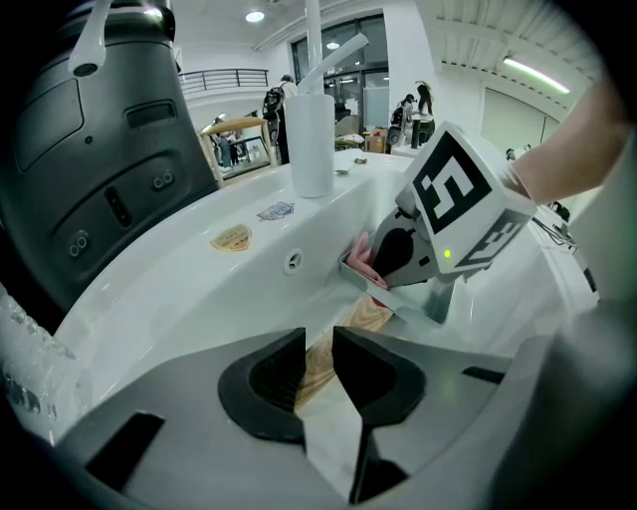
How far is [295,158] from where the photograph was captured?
15.3cm

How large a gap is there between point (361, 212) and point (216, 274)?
0.221m

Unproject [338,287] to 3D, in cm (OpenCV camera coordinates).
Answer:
(3.0, 5.2, 22.9)

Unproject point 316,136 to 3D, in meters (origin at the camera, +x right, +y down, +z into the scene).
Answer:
(-0.004, -0.123, 0.133)

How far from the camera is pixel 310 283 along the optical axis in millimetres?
183

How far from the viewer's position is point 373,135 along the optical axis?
329.9 centimetres

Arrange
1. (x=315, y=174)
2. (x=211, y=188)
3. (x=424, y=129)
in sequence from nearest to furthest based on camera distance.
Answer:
(x=315, y=174) → (x=211, y=188) → (x=424, y=129)

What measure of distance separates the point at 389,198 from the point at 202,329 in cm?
37.4

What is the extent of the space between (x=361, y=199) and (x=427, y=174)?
14.5cm

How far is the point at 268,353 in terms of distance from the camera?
2.72 inches

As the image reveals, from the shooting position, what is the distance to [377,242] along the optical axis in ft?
0.637

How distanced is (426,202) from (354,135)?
1.847 m

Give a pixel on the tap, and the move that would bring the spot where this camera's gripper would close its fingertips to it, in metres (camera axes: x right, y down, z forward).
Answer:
[311, 139], offset (-0.017, -0.173, 0.025)

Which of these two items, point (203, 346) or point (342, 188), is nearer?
point (203, 346)

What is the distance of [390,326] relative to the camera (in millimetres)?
183

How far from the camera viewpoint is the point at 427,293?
0.210 metres

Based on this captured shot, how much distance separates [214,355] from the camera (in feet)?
0.206

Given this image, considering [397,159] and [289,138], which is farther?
[397,159]
